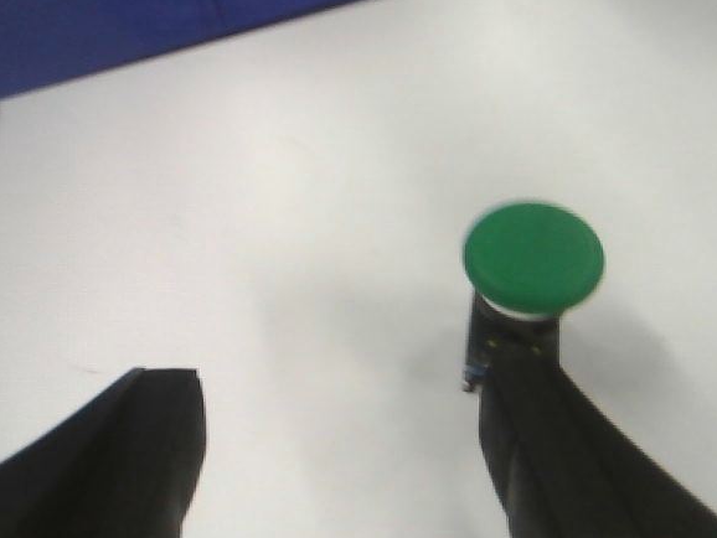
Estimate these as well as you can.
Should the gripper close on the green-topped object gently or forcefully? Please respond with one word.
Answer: Gently
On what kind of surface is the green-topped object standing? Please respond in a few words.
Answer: A smooth white surface
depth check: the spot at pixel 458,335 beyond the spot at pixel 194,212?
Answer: no
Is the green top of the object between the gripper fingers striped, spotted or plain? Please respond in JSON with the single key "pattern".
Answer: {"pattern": "plain"}
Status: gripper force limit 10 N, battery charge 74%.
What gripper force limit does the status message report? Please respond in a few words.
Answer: A limit of 10 N
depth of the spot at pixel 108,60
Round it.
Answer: 17 inches from the camera.
